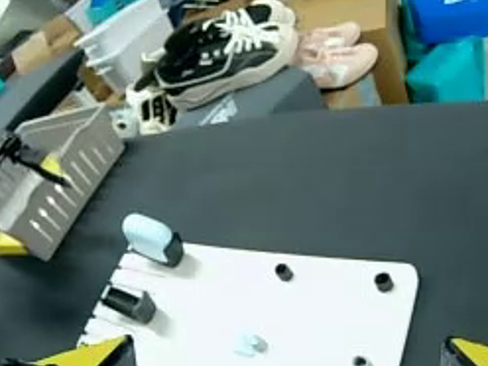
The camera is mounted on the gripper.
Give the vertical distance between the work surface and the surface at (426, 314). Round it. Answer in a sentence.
The surface at (426, 314) is 0 centimeters above the work surface.
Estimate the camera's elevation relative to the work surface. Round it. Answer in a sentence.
The camera is 26 centimeters above the work surface.
